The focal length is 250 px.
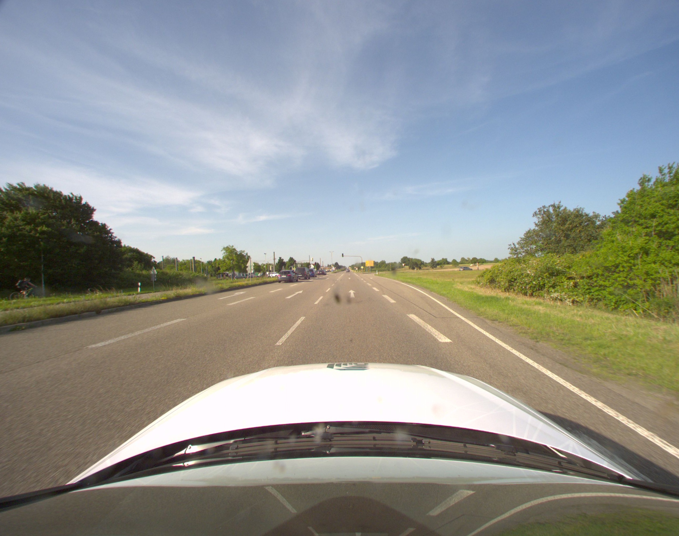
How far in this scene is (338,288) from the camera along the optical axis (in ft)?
64.7

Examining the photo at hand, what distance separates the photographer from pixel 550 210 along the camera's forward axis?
69.9ft

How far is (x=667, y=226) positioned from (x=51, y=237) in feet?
128

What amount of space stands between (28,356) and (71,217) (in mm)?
30029

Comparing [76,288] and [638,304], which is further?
[76,288]

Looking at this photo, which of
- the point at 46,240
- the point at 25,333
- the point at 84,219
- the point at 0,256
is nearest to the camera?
the point at 25,333

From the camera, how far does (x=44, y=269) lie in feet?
74.5

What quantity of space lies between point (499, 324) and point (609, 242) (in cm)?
586

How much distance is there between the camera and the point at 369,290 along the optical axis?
17162 mm

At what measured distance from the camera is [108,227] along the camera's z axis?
28.5 meters

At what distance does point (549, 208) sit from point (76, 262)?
4296 cm

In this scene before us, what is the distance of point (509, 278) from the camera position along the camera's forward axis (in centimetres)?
1350

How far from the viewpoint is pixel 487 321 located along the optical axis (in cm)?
720

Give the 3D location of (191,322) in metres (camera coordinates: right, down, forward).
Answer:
(-4.44, 1.61, 7.39)

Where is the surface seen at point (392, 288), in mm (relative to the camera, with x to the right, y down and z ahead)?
(3517, 1595, 18368)

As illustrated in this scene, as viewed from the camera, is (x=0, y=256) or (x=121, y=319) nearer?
(x=121, y=319)

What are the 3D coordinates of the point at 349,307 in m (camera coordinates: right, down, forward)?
(0.19, 1.56, 9.69)

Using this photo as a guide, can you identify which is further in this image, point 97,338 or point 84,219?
point 84,219

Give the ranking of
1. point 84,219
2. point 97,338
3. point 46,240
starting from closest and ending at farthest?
point 97,338
point 46,240
point 84,219

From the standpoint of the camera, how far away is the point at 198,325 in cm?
706

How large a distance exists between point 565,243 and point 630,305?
1530cm

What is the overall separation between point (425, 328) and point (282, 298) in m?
8.79

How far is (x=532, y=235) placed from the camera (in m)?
22.0
